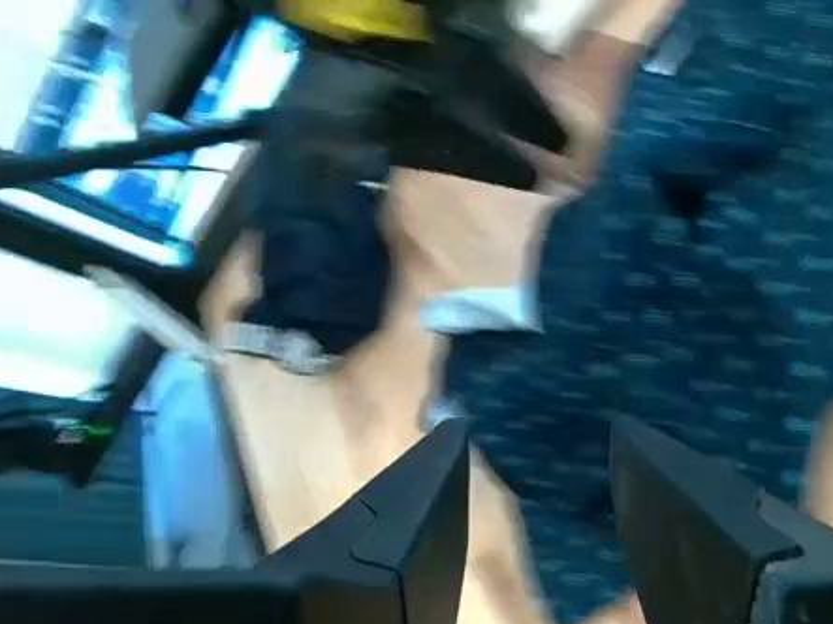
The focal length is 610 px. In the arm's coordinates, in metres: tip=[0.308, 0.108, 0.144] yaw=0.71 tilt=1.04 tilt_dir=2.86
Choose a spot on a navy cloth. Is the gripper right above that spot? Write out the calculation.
Navy cloth: at (766, 243)
Where the gripper would land: (822, 537)
Gap right in the image ≈ 0.011 m, ignoring height (the point only appears left of the landing spot because of the viewpoint)
Gap up in the image ≈ 0.104 m
Image right, in the arm's axes = (cos(yaw), sin(yaw)) = (cos(0.71), sin(0.71)) = (0.758, 0.652)
Image up, in the arm's axes = (-sin(yaw), cos(yaw)) = (-0.652, 0.758)
Move = gap right × image right + gap up × image up = 0.011 × (0.758, 0.652) + 0.104 × (-0.652, 0.758) = (-0.059, 0.086) m
Goal = tip + move = (0.308, 0.108) + (-0.059, 0.086) = (0.249, 0.194) m
Distance to move = √((-0.059)² + 0.086²) = 0.104 m
Lined up (within 0.02 m)? 0.104 ≥ 0.02, so no
